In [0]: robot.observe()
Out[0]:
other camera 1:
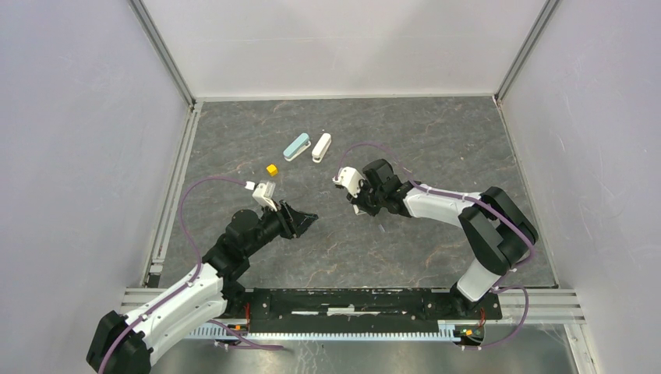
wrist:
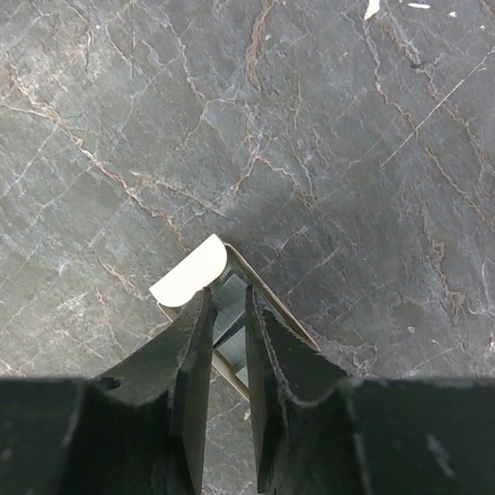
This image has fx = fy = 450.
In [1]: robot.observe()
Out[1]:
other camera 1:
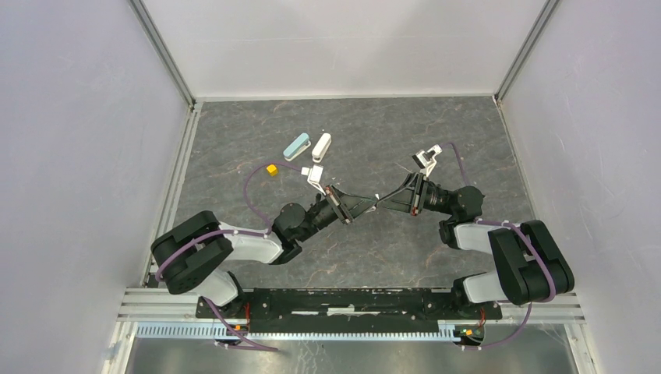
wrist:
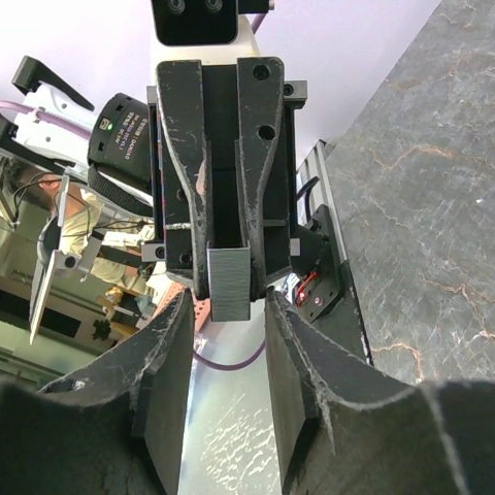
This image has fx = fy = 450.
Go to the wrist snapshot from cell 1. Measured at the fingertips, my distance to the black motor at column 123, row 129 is 18 cm.
